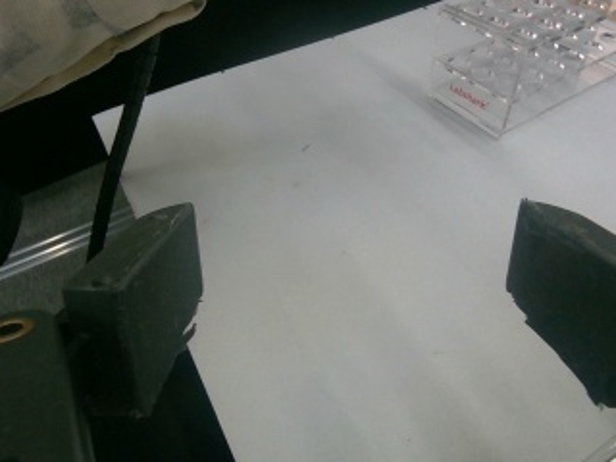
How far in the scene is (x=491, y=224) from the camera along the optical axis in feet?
0.840

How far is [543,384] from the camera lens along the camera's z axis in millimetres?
191

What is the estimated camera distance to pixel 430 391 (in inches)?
7.64

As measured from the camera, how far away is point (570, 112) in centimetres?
32.1

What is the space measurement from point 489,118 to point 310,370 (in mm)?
226

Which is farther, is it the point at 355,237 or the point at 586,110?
the point at 586,110

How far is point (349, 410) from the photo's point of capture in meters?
0.192

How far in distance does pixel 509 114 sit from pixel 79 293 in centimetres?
30.3

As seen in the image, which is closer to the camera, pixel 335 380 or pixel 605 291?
pixel 605 291

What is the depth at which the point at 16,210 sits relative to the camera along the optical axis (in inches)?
11.60

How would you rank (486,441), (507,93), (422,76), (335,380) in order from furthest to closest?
(422,76), (507,93), (335,380), (486,441)

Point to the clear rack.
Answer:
[534, 58]

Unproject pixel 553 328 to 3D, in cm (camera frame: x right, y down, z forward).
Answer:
(5.1, 2.0, 8.5)

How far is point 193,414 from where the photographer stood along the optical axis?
0.648 feet

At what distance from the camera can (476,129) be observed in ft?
1.041

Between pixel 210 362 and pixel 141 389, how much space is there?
0.487 ft

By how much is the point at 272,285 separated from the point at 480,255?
0.403 ft

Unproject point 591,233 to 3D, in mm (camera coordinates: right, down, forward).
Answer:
(56, 1, 79)
